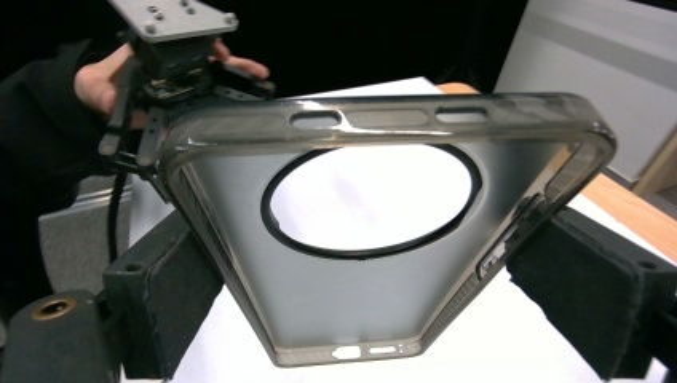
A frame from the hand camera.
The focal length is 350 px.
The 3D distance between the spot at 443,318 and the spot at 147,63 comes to 24 centimetres.
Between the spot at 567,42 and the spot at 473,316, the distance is 152 centimetres.
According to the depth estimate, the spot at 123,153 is 22 centimetres from the camera.
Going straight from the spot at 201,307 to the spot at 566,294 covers 8 centimetres.
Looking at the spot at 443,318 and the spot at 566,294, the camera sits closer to the spot at 566,294.
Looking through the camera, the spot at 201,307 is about 8 centimetres away.
